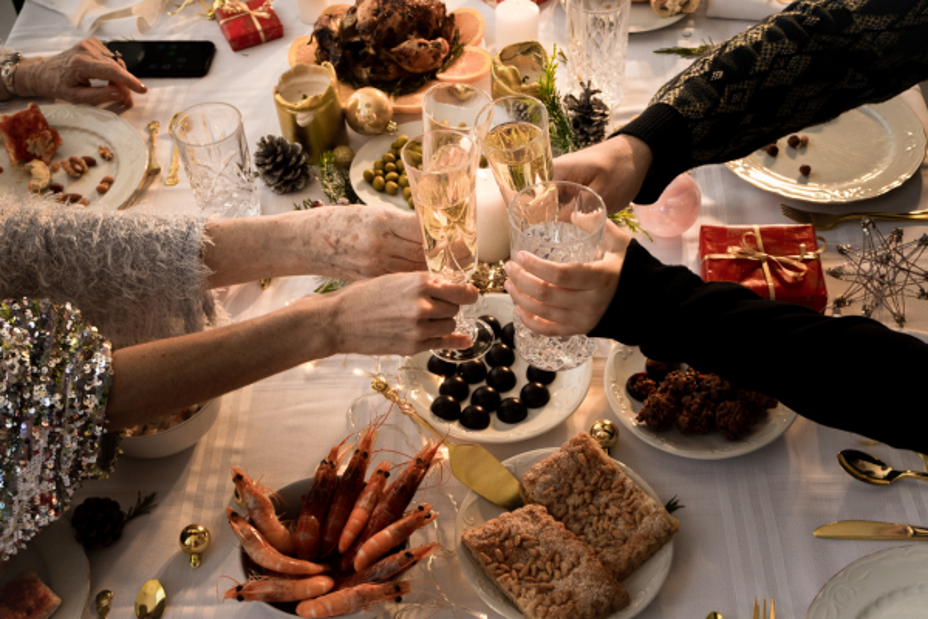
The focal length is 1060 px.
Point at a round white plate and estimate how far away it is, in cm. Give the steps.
Location: (675, 437)
Edges: (603, 386), (763, 446)
Apparent size = √((763 - 603)² + (446 - 386)²) = 171 px
Physical size ≈ 17.3 cm
Distance from the camera = focal length × physical size / apparent size = 1060 × 17.3 / 171 = 107.2 cm
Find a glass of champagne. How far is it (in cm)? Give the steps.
Location: (447, 220)
Edges: (435, 133), (469, 359)
Apparent size = √((469 - 435)² + (359 - 133)²) = 229 px
Physical size ≈ 21.1 cm
Distance from the camera = focal length × physical size / apparent size = 1060 × 21.1 / 229 = 97.7 cm
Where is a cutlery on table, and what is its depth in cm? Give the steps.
Location: (464, 458)
Edges: (373, 379), (520, 506)
Apparent size = √((520 - 373)² + (506 - 379)²) = 194 px
Physical size ≈ 19.2 cm
Distance from the camera = focal length × physical size / apparent size = 1060 × 19.2 / 194 = 104.9 cm
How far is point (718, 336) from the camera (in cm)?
95.9
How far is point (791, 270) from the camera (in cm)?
115.4
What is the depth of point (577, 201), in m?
0.944
